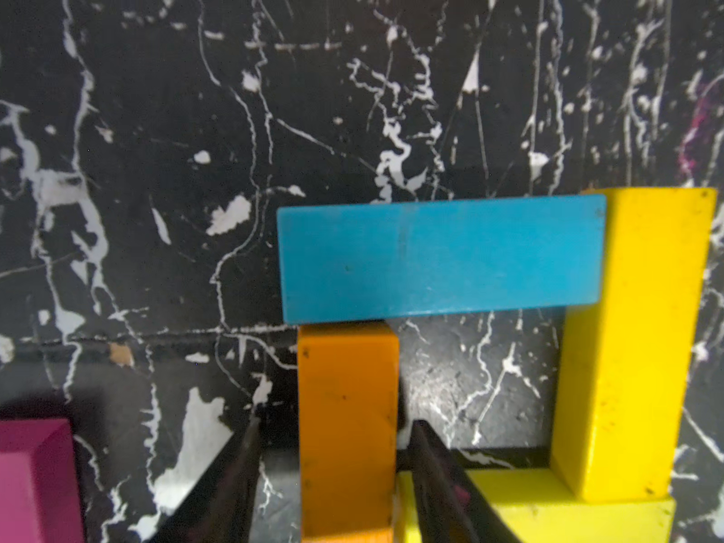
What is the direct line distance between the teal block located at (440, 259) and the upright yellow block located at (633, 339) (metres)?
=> About 0.062 meters.
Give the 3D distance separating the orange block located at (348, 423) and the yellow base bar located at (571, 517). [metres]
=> About 0.077 meters.
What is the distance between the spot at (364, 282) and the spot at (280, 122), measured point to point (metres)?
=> About 0.049 meters.
